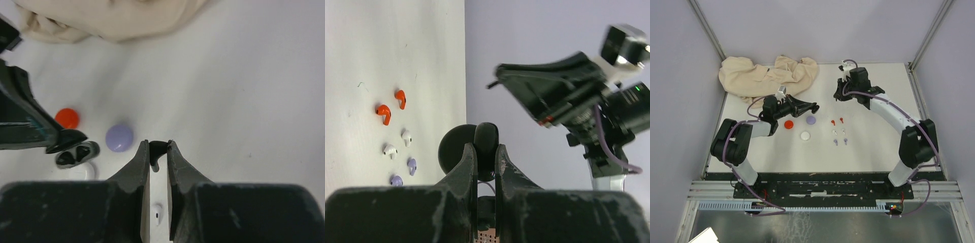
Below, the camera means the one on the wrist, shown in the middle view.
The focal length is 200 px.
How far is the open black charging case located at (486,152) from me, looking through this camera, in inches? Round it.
5in
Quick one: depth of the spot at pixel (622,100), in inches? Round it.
11in
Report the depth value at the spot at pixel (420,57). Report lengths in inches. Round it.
15in
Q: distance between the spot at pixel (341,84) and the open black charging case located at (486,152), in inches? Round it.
7in
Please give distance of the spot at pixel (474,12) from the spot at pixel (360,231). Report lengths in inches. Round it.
31in
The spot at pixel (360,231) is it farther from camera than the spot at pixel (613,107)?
no
